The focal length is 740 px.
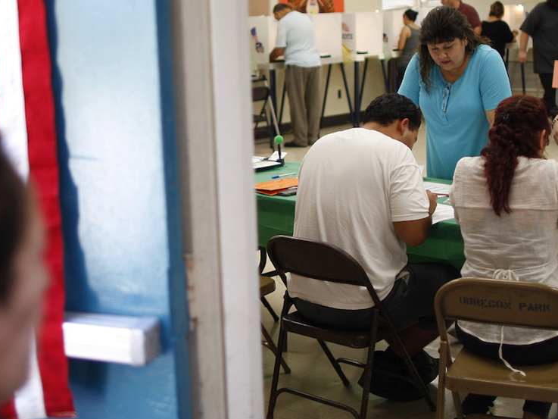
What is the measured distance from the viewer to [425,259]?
2.80m

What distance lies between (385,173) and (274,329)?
133 cm

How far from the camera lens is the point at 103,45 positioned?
1.32m

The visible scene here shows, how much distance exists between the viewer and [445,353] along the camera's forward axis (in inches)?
87.8

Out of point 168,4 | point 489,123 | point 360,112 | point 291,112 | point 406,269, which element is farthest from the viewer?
point 360,112

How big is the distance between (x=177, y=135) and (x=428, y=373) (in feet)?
5.91

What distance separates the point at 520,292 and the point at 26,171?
1369mm

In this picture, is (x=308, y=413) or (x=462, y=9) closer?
(x=308, y=413)

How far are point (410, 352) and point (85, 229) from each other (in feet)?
5.41

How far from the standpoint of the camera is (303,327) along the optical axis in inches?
101

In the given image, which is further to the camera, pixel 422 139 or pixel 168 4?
pixel 422 139

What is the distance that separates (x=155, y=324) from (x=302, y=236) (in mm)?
1287

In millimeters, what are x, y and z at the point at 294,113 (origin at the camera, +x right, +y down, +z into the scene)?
(171, -1097, 8407)

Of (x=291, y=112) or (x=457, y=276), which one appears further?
(x=291, y=112)

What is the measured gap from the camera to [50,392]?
1.46 meters

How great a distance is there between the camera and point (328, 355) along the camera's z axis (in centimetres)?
289

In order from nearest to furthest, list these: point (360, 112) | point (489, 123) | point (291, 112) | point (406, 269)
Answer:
point (406, 269)
point (489, 123)
point (291, 112)
point (360, 112)

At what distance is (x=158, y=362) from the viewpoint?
1.43 metres

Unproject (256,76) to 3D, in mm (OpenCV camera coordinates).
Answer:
(-261, -1526, 8408)

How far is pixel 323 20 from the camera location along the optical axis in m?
8.87

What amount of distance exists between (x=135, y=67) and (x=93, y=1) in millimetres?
143

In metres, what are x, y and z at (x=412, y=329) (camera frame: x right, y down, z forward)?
(0.49, 0.44, 2.74)

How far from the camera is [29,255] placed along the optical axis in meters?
0.58
